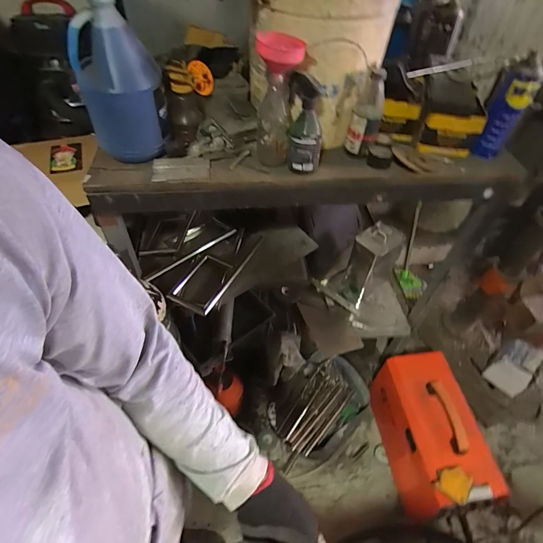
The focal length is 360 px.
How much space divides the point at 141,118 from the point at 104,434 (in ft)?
1.805

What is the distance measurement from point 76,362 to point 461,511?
121.4 cm

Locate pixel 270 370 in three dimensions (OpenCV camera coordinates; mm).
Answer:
(-4, 326, 1181)

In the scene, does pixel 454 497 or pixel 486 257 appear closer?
pixel 454 497

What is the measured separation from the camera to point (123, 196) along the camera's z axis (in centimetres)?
68.7

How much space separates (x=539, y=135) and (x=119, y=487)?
1345mm

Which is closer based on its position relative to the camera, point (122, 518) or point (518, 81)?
point (122, 518)

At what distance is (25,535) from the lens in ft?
0.832

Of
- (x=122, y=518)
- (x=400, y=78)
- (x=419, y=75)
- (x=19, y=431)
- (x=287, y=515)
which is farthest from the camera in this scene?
(x=419, y=75)

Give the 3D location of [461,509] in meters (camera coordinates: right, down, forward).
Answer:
(0.563, 0.705, 1.054)

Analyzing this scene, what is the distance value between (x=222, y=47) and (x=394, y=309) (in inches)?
37.80

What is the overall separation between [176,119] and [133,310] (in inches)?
19.31

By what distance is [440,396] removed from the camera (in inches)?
44.36

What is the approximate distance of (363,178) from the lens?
2.432ft

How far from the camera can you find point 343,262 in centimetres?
156.3

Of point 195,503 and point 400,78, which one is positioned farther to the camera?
point 195,503

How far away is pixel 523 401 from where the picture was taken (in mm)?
1510

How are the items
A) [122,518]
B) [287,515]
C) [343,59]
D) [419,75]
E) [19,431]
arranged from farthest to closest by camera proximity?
1. [419,75]
2. [343,59]
3. [287,515]
4. [122,518]
5. [19,431]

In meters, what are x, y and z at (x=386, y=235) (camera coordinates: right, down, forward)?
(0.397, -0.123, 1.225)

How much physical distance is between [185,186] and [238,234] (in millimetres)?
387

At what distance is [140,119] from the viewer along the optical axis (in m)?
0.667

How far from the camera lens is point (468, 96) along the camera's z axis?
2.617ft

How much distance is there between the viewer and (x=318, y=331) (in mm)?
1271
